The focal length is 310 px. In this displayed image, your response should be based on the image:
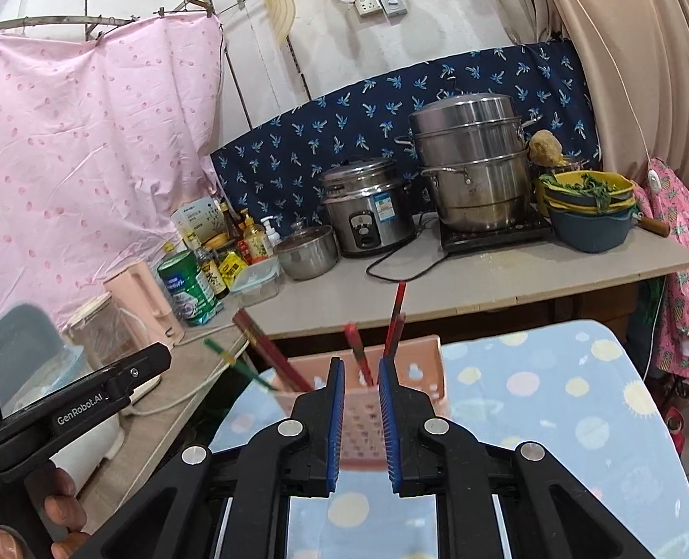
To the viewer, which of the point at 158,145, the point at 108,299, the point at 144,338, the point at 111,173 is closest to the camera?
the point at 108,299

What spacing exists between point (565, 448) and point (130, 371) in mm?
412

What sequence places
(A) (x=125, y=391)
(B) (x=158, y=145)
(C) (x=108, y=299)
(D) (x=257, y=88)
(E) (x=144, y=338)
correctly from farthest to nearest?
(D) (x=257, y=88) → (B) (x=158, y=145) → (E) (x=144, y=338) → (C) (x=108, y=299) → (A) (x=125, y=391)

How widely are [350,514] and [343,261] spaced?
0.73 meters

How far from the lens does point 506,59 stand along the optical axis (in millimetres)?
735

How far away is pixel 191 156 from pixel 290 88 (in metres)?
0.47

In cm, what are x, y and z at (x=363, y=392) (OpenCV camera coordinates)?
(1.7, 10.5, 27.8)

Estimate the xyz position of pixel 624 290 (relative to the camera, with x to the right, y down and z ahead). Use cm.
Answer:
(66.6, 1.8, 52.7)

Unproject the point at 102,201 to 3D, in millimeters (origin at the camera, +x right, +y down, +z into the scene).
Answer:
(-708, -233, 691)

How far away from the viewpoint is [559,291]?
1.562 feet

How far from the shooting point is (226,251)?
1.02 meters

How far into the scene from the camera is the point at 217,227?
1.18 meters

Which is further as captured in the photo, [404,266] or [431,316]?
[404,266]

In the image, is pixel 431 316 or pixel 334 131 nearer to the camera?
pixel 431 316

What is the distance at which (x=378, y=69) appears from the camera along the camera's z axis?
3.170 feet

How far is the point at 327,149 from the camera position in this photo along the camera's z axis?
1051 mm

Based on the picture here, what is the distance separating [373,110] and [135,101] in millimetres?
850

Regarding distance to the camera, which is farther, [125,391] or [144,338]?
[144,338]

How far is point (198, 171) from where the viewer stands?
1.10m

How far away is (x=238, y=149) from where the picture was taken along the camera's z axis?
1.13m

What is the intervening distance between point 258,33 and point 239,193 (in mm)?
715

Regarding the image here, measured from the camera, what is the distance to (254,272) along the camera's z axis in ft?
2.97

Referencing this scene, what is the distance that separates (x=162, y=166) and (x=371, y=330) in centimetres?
92.7
